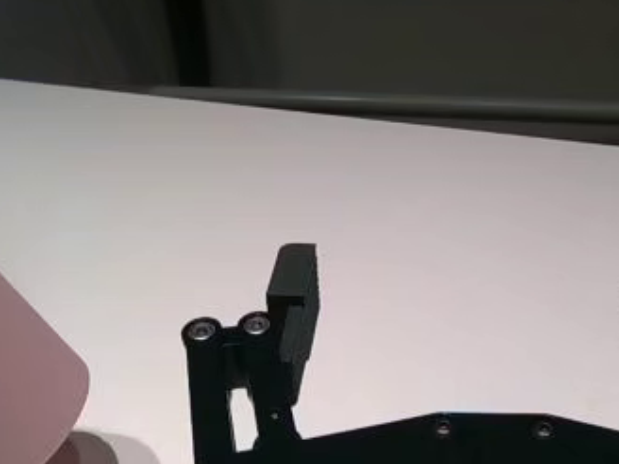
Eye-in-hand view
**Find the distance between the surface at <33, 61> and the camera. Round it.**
75 cm

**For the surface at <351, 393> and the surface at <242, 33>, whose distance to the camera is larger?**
the surface at <242, 33>

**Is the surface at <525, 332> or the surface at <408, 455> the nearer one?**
the surface at <408, 455>

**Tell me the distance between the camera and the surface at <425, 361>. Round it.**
30 cm

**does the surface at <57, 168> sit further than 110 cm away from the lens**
no

